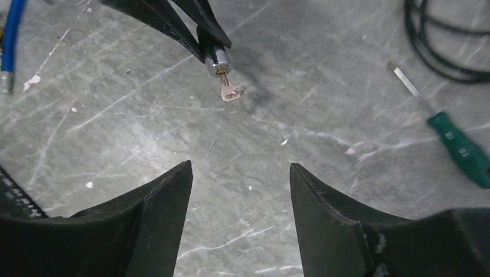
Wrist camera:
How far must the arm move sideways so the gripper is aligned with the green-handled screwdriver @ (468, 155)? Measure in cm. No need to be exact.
22 cm right
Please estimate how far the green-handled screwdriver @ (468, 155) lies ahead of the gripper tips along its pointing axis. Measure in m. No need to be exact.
roughly 0.06 m
